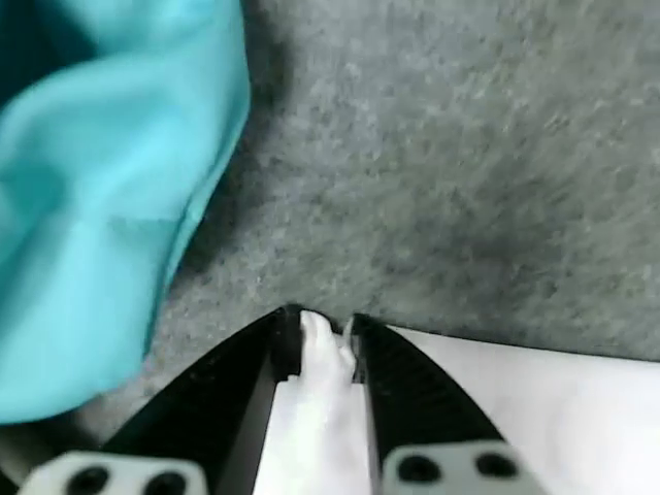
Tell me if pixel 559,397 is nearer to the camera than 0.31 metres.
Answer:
yes
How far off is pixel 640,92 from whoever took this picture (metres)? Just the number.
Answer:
0.104
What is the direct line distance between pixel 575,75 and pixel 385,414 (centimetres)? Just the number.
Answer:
8.3
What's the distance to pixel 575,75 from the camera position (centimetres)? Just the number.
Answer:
10.3
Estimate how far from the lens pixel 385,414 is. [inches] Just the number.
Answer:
3.5
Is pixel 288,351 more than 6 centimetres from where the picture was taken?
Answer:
yes
